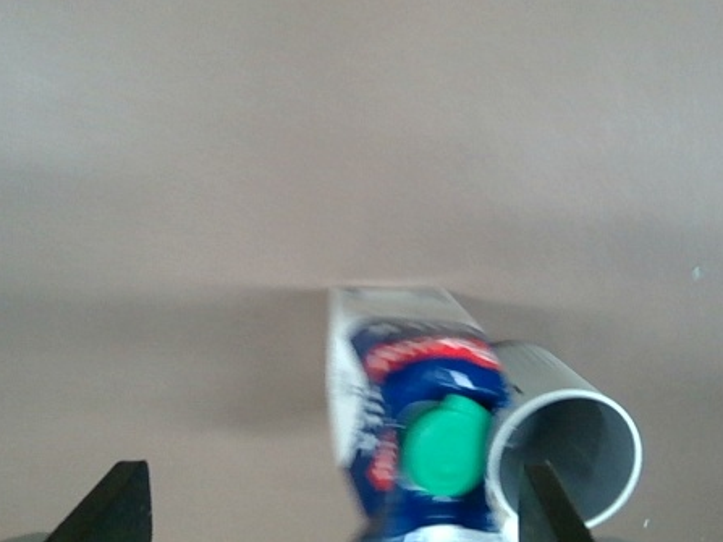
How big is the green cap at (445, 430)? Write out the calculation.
True size: about 3.6 cm
Edges: (438, 496), (450, 394)
Size in the image = sqrt((450 - 438)^2 + (496 - 394)^2) = 103 px
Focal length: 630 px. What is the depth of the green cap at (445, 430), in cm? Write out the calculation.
Depth = focal length * true size / size in the image = 630 * 3.6 / 103 = 22.0 cm
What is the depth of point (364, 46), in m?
0.378
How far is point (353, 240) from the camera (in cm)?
39.6
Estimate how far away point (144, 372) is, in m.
0.400
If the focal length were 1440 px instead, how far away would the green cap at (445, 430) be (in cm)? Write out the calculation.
Depth = focal length * true size / size in the image = 1440 * 3.6 / 103 = 50.3 cm
